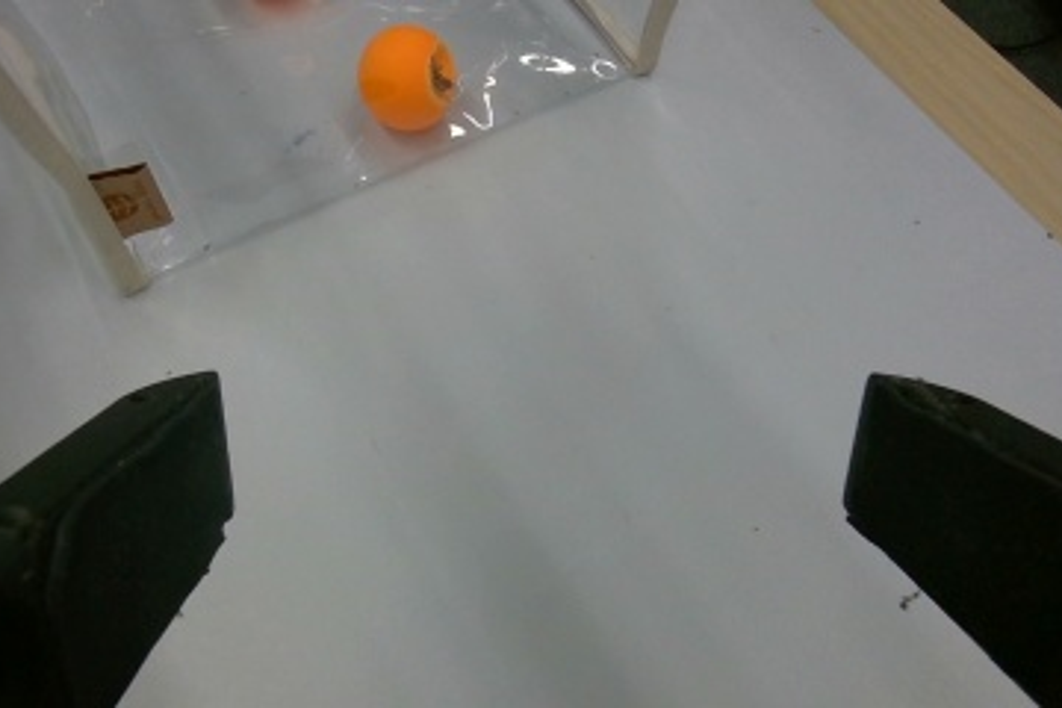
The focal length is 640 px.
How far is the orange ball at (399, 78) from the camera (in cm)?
26.4
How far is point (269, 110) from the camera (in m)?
0.278
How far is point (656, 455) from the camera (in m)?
0.231
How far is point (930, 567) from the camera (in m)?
0.078
